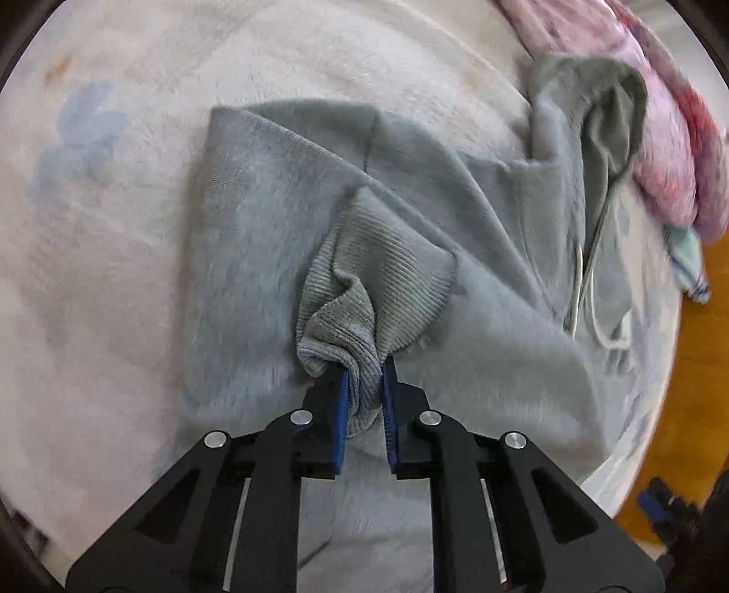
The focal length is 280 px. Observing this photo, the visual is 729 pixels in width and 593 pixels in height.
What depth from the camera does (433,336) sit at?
0.122 meters

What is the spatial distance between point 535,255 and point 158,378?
8.62 inches

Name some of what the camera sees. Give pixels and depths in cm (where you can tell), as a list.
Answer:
- small teal cloth (687, 264)
- grey hoodie (255, 205): 10.3 cm
- ribbed sleeve cuff (364, 292): 10.9 cm

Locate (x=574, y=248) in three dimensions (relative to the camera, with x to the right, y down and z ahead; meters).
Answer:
(0.168, -0.037, 0.176)

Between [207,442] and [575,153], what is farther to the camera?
[575,153]

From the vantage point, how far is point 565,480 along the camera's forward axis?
4.6 centimetres

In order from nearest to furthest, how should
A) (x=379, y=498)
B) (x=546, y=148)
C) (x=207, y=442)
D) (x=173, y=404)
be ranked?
(x=207, y=442) → (x=173, y=404) → (x=379, y=498) → (x=546, y=148)

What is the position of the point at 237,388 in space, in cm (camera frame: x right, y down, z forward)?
(-5.2, 3.8, 10.1)

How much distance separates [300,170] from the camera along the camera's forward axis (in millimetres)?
109

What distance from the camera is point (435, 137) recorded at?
128 mm

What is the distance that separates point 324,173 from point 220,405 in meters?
0.108

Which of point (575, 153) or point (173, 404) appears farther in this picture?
point (575, 153)

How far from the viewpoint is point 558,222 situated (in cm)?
15.8

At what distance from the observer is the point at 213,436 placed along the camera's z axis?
0.064 m

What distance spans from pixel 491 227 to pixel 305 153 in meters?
0.101

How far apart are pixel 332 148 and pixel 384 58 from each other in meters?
0.094

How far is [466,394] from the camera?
126 millimetres

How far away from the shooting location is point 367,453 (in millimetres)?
119
